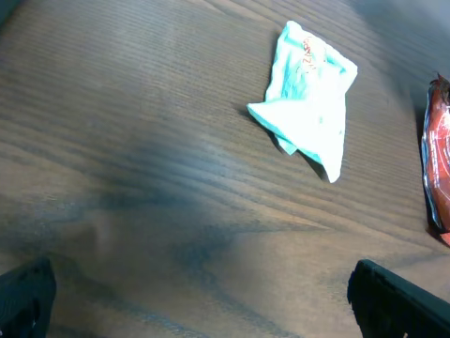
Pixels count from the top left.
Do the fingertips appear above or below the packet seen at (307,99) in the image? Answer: below
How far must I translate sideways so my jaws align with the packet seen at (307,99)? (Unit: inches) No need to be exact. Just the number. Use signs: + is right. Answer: +3
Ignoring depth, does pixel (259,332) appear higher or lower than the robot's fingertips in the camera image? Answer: lower
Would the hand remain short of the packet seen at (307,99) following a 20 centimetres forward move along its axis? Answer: no
